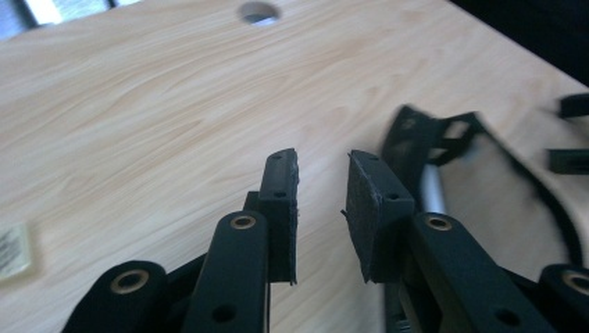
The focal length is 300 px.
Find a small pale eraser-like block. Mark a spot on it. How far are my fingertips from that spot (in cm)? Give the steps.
Where the fingertips would meet: at (320, 186), depth ≈ 11.4 cm
Small pale eraser-like block: at (15, 246), depth ≈ 17.9 cm
Ahead = object depth − fingertip depth = 17.9 − 11.4 = 6.5 cm
Right of the fingertips ≈ -17.6 cm
Down from the fingertips ≈ 4.0 cm
Distance = √(ahead² + right² + down²) = √(6.5² + (-17.6)² + 4.0²) = 19.2 cm
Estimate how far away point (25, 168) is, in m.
0.22
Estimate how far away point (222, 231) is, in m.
0.07
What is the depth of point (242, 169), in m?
0.24
